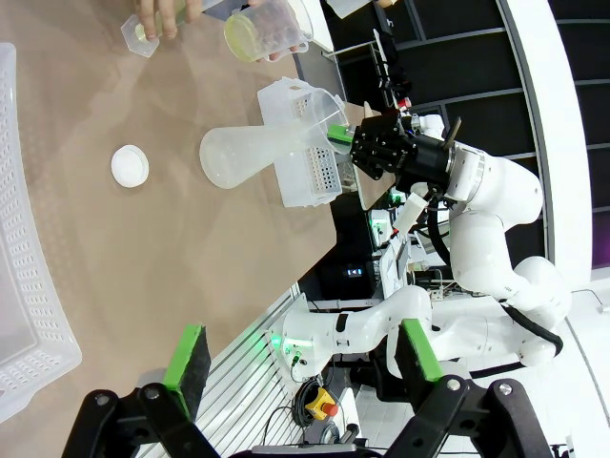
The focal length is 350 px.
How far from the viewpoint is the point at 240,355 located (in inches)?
30.16

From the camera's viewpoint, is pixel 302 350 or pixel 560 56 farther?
pixel 560 56

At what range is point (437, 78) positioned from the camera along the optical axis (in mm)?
4275

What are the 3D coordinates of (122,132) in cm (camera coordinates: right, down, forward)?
(-23.4, -13.3, 39.0)

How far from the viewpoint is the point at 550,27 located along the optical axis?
10.365ft

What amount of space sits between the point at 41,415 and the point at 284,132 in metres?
0.490

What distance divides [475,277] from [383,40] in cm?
439.8

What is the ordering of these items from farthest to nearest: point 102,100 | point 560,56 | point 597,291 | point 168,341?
point 597,291 → point 560,56 → point 168,341 → point 102,100

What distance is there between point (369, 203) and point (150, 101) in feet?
5.242

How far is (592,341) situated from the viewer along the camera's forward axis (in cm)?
283.5

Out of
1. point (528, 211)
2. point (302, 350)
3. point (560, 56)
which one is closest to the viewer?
point (528, 211)

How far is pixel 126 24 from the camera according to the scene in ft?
1.225

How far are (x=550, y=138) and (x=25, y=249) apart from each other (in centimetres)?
514.6

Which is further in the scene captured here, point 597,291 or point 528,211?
point 597,291

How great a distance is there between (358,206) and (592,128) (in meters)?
4.119

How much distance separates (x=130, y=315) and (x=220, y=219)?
23.3 cm

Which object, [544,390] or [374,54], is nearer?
[544,390]

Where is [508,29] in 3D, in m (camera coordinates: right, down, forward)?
(2.795, -2.808, 3.507)

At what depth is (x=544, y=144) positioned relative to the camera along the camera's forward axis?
12.376 feet

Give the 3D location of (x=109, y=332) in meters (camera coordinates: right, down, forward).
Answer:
(-0.222, 0.111, 0.340)

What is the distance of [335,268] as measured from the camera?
112.39 inches

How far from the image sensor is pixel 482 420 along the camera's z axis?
94mm

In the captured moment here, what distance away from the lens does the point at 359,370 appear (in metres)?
3.247
